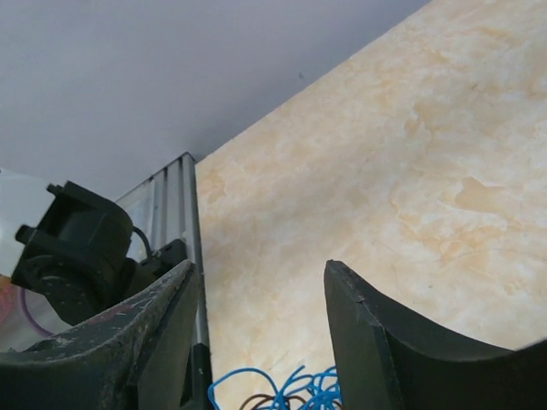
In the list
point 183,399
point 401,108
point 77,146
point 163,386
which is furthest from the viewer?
point 77,146

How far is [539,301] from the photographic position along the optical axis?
0.716ft

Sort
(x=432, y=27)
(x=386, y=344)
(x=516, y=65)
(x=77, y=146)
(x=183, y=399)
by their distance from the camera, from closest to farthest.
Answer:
(x=386, y=344), (x=183, y=399), (x=516, y=65), (x=432, y=27), (x=77, y=146)

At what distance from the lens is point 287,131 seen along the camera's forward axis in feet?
1.651

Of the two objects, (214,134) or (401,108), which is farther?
(214,134)

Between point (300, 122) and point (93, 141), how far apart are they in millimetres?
319

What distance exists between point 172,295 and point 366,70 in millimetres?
453

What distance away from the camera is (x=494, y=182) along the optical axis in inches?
11.26

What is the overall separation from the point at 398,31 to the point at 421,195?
0.300 metres

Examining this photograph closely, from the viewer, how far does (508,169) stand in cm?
28.7

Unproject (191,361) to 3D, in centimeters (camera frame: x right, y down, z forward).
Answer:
(-6.9, 13.2, 33.0)

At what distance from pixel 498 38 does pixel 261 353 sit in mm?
374

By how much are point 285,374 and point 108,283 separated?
5.89 inches

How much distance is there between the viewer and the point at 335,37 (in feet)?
1.881

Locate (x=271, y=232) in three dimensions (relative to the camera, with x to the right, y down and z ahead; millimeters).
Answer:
(-2, 27, 389)

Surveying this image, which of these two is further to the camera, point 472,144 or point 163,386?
point 472,144

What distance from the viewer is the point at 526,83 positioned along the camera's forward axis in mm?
332

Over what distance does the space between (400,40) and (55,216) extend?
0.435 metres

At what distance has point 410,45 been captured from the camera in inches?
18.73

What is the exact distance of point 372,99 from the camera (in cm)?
44.4

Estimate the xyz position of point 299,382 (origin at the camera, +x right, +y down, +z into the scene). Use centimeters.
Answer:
(1.7, 12.0, 26.5)

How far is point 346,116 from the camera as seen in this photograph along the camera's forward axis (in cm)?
45.0

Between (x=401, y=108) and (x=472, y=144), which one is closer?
(x=472, y=144)
